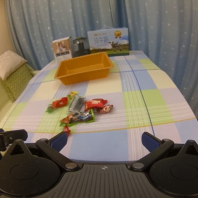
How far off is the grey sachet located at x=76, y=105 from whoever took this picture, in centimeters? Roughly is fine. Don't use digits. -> Thirty-eight centimetres.
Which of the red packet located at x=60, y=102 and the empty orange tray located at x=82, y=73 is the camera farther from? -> The empty orange tray.
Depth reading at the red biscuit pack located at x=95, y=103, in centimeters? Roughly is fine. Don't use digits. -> Thirty-five centimetres.
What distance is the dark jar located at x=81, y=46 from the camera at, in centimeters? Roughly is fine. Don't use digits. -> Seventy-four centimetres.
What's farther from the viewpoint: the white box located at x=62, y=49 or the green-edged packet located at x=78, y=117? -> The white box.
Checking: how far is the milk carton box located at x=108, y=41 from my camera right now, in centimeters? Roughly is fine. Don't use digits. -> Seventy-one centimetres.
